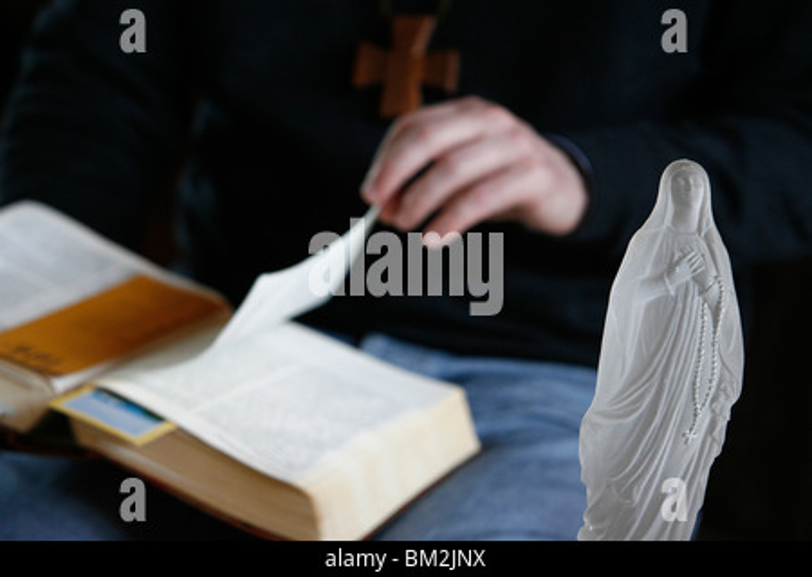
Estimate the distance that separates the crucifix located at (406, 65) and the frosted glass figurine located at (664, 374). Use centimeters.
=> ~45.7 cm
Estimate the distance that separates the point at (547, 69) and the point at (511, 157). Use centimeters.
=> ~16.0 cm
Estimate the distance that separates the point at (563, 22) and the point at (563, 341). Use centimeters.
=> ~20.7 cm
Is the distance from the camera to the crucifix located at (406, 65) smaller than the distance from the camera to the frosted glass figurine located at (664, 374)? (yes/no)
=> No
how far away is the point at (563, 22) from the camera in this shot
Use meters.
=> ~0.942 m
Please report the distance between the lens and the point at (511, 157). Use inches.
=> ~32.2 in
